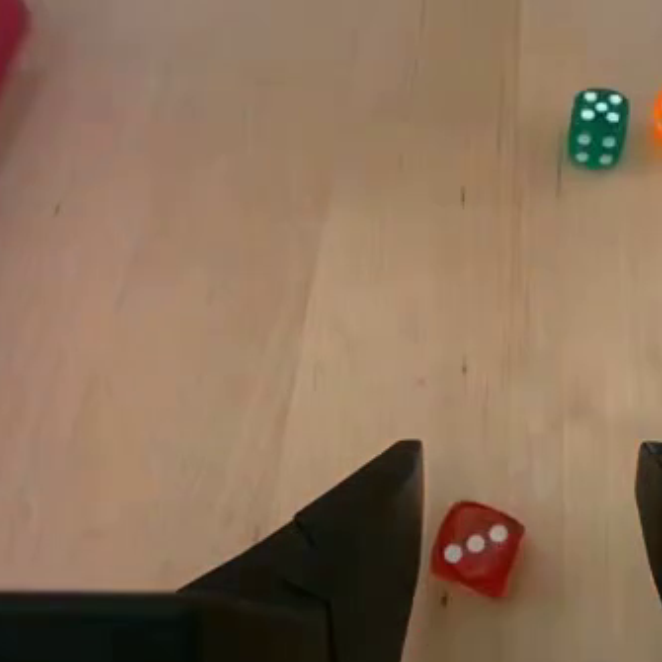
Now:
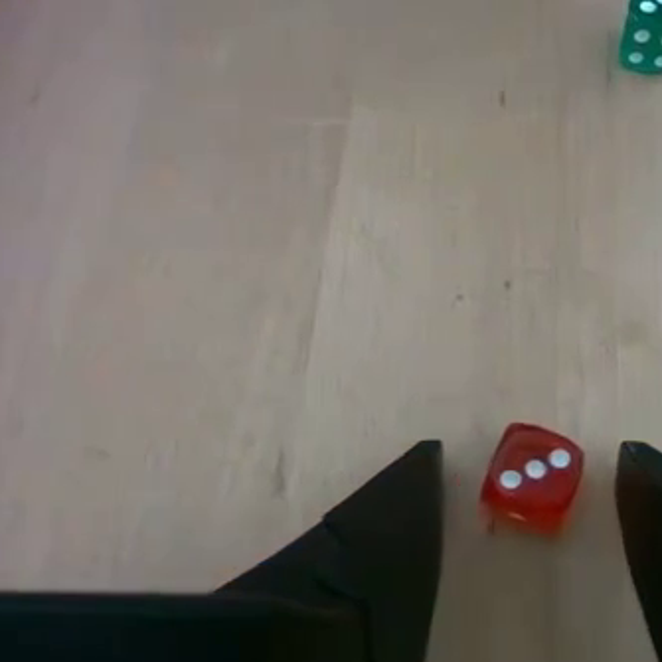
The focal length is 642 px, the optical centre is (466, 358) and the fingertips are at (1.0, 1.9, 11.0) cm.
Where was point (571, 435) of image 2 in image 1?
[514, 509]
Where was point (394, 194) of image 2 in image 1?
[363, 288]
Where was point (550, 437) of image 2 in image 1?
[491, 514]
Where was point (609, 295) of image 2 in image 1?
[557, 375]
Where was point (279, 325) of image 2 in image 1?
[258, 411]
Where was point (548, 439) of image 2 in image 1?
[489, 516]
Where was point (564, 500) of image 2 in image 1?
[504, 572]
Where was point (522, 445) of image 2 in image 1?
[465, 522]
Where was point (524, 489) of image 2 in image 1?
[466, 562]
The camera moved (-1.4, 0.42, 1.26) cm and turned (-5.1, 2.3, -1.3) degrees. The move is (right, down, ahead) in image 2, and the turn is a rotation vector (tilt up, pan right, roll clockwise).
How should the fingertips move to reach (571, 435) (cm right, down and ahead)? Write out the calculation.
Same point in image 1: (514, 509)
Lens distortion: small
With the camera's turn undone = (514, 509) rotated by (5.1, -2.3, 1.3) degrees = (485, 450)
Shift in x = 485 - 571 = -86 px
Pixels from centre = 485 - 466 = 19 px
Depth = (focal length * move right - pixels from centre * move ahead) / shift = (642 * (-1.4) - 19 * 1.26) / (-86) = (-898.8 - 23.94) / (-86) = -922.74 / (-86) = 10.7 cm
Right of the camera = (x - centre x) * depth / focal length = (571 - 466) * 10.7 / 642 = 1.8 cm
Down from the camera = (y - centre y) * depth / focal length = (435 - 358) * 10.7 / 642 = 1.3 cm
From the fingertips = (right, down, depth) - fingertips = (1.8, 1.3, 10.7) - (1.0, 1.9, 11.0) = (0.8, -0.6, -0.3) cm
Would closing now pinch that exact spot? yes
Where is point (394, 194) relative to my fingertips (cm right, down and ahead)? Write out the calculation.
Same point in image 1: (363, 288)
Lens distortion: small
With the camera's turn undone = (363, 288) rotated by (5.1, -2.3, 1.3) degrees = (337, 226)
Shift in x = 337 - 394 = -57 px
Pixels from centre = 337 - 466 = -129 px
Depth = (focal length * move right - pixels from centre * move ahead) / shift = (642 * (-1.4) - (-129) * 1.26) / (-57) = (-898.8 - (-162.54)) / (-57) = -736.26 / (-57) = 12.9 cm
Right of the camera = (x - centre x) * depth / focal length = (394 - 466) * 12.9 / 642 = -1.4 cm
Down from the camera = (y - centre y) * depth / focal length = (194 - 358) * 12.9 / 642 = -3.3 cm
From the fingertips = (right, down, depth) - fingertips = (-1.4, -3.3, 12.9) - (1.0, 1.9, 11.0) = (-2.4, -5.2, 1.9) cm
Would closing now pinch that exact spot? no
